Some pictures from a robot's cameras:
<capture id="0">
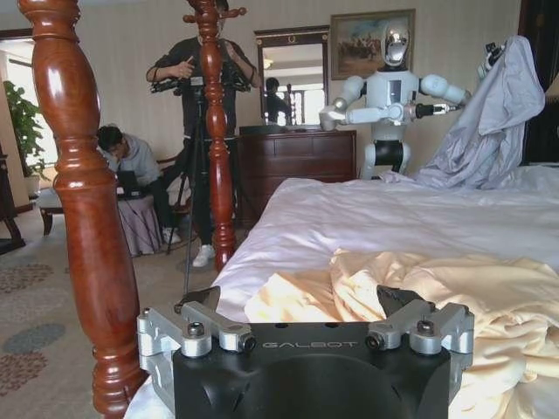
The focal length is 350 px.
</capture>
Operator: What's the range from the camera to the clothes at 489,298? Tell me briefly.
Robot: It's about 0.41 m away.
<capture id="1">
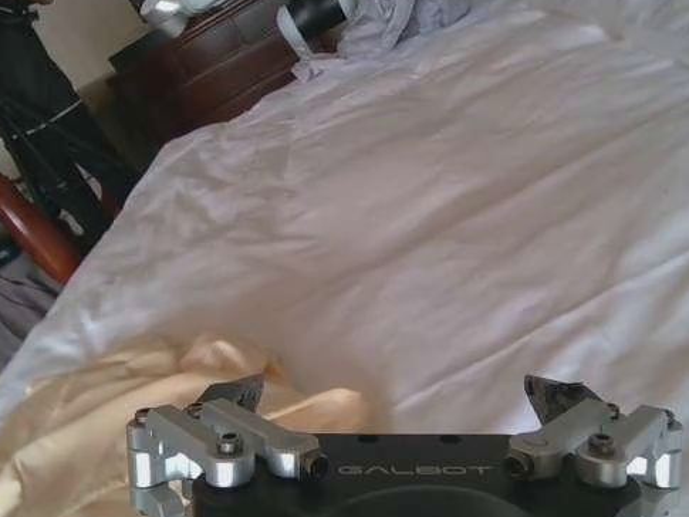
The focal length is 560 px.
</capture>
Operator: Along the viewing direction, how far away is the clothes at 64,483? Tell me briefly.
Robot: It's about 0.42 m away.
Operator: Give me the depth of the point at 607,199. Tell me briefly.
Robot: I'd say 0.46 m.
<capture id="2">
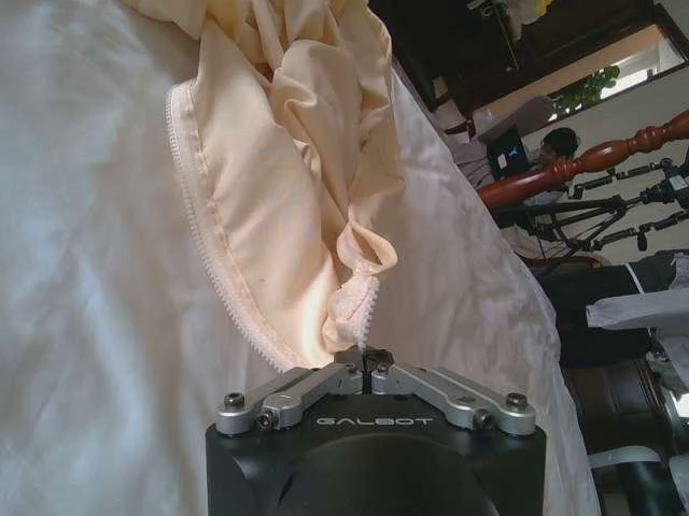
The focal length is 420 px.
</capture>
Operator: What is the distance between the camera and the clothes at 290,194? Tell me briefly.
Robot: 0.30 m from the camera.
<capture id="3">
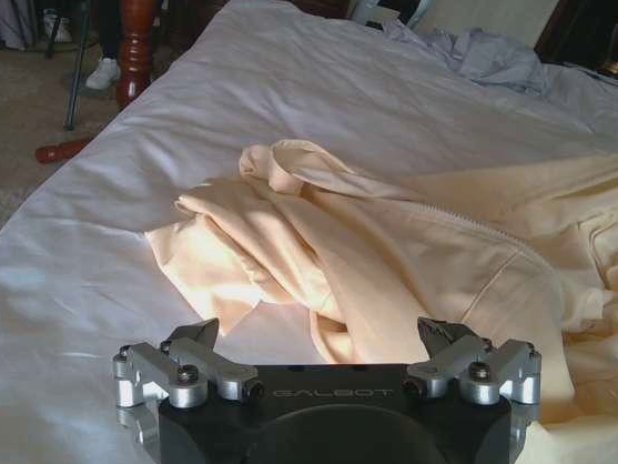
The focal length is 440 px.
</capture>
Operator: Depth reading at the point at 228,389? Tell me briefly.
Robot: Roughly 0.12 m from the viewpoint.
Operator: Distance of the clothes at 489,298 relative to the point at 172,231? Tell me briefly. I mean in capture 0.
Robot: ~2.63 m
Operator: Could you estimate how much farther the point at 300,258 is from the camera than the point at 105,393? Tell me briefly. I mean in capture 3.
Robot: by 0.08 m
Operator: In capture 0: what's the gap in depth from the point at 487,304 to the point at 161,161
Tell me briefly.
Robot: Roughly 3.41 m farther from the camera.
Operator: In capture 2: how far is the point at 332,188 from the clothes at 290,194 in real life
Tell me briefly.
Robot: About 0.06 m apart.
